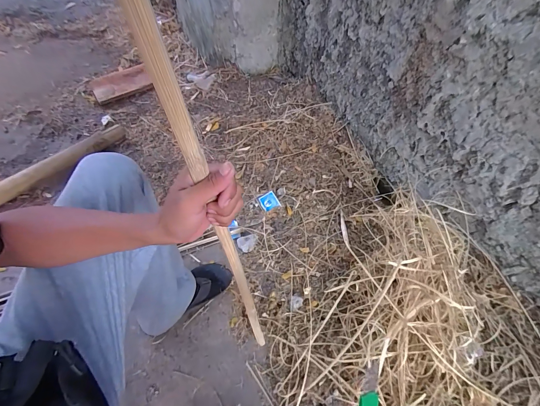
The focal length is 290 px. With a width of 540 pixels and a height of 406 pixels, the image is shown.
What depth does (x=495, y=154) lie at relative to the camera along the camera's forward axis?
69.1cm

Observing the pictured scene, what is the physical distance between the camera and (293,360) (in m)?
0.725

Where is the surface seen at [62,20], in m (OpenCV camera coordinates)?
(-1.208, -1.060, 1.675)

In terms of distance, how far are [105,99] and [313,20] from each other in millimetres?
956

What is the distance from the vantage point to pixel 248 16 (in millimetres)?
1166

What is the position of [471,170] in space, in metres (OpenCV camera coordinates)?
(0.524, -0.086, 0.751)

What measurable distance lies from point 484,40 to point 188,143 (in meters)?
0.704

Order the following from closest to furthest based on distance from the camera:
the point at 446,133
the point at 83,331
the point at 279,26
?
the point at 83,331, the point at 446,133, the point at 279,26

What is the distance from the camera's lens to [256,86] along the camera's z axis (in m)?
1.218

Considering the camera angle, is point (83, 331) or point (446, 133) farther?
point (446, 133)

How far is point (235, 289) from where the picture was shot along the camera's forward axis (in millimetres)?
835

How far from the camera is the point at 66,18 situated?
1.675m

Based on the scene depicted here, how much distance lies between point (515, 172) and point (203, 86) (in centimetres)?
113.6

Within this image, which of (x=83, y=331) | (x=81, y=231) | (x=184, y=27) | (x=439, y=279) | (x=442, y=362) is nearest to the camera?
(x=81, y=231)

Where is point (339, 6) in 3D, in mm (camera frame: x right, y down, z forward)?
(225, -631, 929)

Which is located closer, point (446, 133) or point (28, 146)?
point (446, 133)

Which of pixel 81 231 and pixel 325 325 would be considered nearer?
pixel 81 231

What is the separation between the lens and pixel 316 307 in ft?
2.585

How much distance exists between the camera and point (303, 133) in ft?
3.632

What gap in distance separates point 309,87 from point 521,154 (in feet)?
2.431

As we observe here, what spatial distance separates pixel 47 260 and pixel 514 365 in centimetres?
95.8

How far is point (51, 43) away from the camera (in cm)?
162.6

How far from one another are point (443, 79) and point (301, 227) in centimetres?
55.1
